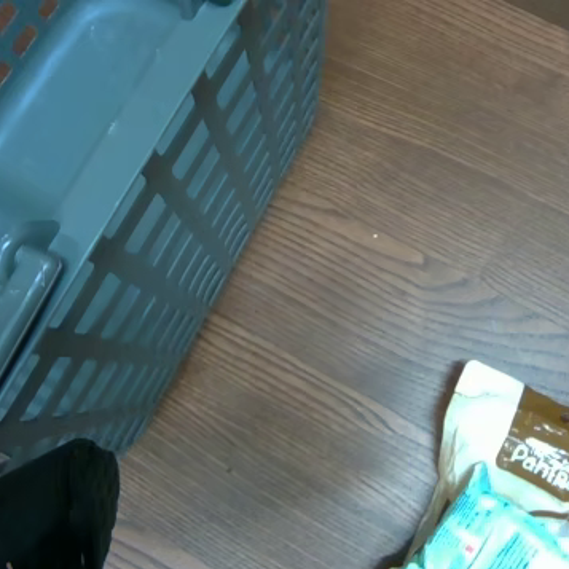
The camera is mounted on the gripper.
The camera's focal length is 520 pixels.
Give the distance from the end effector fingertips to the grey slatted basket at (78, 129).
Options: 6 in | 17 in | 10 in | 28 in
17 in
left or right of the jaws: the snack bag at (533, 453)
Options: left | right
right
how far ahead of the gripper tips is the snack bag at (533, 453) along its axis
Options: 12 in | 3 in | 5 in | 8 in
8 in
